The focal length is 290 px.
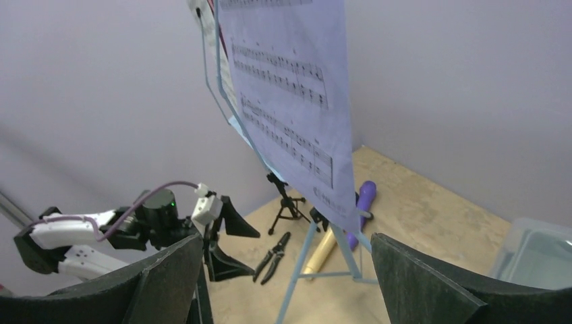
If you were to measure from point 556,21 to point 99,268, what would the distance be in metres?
0.952

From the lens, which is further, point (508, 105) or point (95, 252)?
point (95, 252)

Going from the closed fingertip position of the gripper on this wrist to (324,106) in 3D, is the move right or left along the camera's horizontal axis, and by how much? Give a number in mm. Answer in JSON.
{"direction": "right", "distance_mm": 20}

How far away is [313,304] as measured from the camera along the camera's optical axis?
668mm

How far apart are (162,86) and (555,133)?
2.930 feet

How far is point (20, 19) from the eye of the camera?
2.216 ft

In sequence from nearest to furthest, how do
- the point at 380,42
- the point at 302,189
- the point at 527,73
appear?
the point at 302,189, the point at 527,73, the point at 380,42

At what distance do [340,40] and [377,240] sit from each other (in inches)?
3.51

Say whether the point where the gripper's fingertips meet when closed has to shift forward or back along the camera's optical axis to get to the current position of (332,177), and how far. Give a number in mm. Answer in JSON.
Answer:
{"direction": "forward", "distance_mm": 33}

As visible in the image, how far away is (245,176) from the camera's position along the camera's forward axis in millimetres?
1025

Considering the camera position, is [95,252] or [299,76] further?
[95,252]

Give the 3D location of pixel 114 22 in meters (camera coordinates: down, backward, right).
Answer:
(-0.366, -0.742, -0.453)

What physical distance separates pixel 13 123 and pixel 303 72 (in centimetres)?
91.9

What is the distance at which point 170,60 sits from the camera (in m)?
0.819

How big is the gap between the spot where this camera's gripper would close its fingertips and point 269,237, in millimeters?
785

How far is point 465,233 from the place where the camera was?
26.34 inches

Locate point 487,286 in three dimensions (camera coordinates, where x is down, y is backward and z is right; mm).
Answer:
(28, -67, 45)

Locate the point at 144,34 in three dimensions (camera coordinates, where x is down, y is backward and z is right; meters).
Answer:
(-0.349, -0.775, -0.393)

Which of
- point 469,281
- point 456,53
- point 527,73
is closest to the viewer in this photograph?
point 469,281

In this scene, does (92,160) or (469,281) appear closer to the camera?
(469,281)

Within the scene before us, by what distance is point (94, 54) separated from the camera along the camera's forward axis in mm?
749

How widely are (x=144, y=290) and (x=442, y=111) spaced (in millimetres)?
720

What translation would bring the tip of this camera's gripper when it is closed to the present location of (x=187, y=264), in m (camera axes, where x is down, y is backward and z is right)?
(0.004, 0.028, -0.039)

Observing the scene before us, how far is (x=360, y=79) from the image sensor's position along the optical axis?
91.8cm

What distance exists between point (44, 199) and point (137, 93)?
1.323 ft

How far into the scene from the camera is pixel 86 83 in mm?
763

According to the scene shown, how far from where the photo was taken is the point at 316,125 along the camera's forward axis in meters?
0.175
